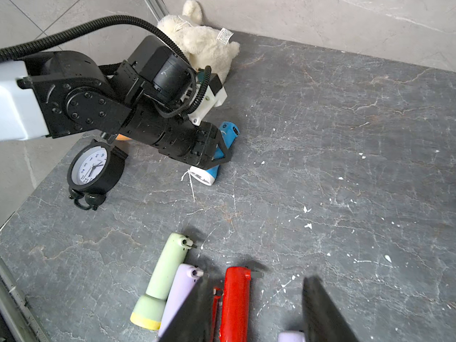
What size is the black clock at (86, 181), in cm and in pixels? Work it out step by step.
Actual size ≈ 14.1 cm
Edge pixels: (73, 202), (111, 146)
Apparent size = √((111 - 73)² + (202 - 146)²) = 68 px
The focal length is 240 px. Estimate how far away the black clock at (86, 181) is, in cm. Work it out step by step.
Depth = focal length · actual size / apparent size = 240 · 14.1 / 68 = 49.8 cm
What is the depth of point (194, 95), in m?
0.30
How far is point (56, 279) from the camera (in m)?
0.44
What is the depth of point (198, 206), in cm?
43.9
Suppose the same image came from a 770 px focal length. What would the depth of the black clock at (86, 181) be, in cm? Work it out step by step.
Depth = focal length · actual size / apparent size = 770 · 14.1 / 68 = 159.7 cm
